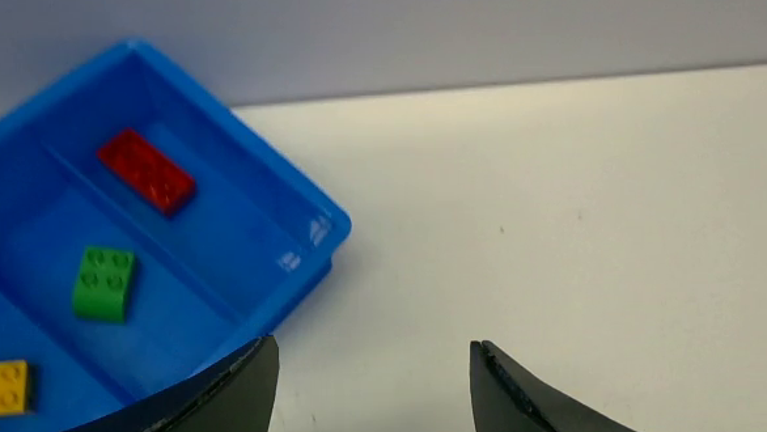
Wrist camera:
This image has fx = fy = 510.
[request] Sideways bump of the yellow brick located at <3, 388> with the gripper: trailing edge is left or right, camera view?
[reply] Right
[request] If a marble started at the green brick located at <105, 283> and rolled straight toward the right edge of the photo, would it cross the photo's centre line?
[reply] Yes
[request] In standard image coordinates, is the x value of the red brick located at <145, 170> greater than half the image width?
[reply] No
[request] Which direction, left or right, would the red brick located at <145, 170> need to go to end up on the other side of the yellow brick located at <3, 388> as seen by the camera?
[reply] Left
